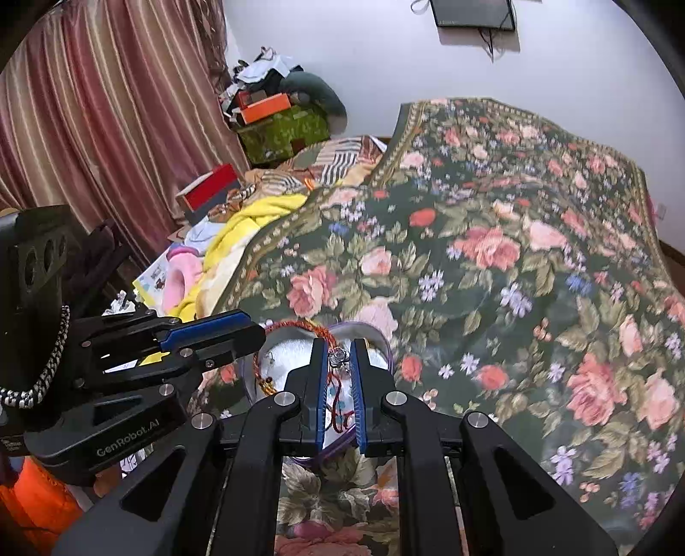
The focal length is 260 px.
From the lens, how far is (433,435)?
0.06m

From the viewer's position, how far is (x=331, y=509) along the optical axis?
0.391 feet

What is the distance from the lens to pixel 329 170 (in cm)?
93.2

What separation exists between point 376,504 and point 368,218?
0.28 metres

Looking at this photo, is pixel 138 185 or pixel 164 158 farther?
pixel 164 158

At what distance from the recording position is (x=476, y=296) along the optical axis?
7.21 inches

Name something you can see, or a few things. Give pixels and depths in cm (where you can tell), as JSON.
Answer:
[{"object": "red-orange thread bracelet", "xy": [323, 331]}, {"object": "striped curtain", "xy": [107, 107]}, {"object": "silver pendant", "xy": [338, 356], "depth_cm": 16.1}]

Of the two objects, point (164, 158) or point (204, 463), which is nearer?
point (204, 463)

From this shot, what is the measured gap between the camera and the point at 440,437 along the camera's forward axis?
6.3 centimetres

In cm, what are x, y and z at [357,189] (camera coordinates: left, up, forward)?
(-3.3, 13.0, 34.9)

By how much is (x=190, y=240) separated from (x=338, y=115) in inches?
52.94

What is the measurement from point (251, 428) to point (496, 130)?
751mm

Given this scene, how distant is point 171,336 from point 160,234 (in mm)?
1639

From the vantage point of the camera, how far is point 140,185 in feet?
3.93

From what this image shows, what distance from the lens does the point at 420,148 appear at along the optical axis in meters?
0.49

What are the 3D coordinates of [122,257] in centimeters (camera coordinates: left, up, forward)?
(110.6, 13.3, 105.0)

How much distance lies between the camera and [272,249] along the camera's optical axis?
311mm

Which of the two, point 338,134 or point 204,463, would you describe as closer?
point 204,463
